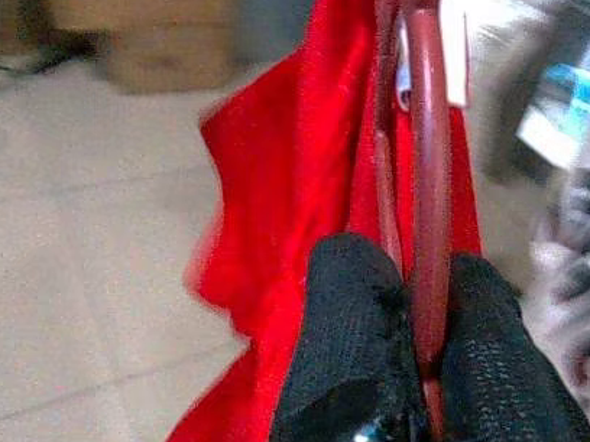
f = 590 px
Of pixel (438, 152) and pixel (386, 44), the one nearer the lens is pixel (438, 152).
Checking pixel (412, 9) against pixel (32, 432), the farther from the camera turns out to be pixel (32, 432).
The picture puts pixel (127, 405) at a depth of 96.4 cm.
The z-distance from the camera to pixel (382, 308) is 6.9 cm.
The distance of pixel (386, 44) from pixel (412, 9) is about 4.7 cm.
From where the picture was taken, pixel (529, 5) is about 52.9 cm away.
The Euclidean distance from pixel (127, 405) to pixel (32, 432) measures 13.5 cm.
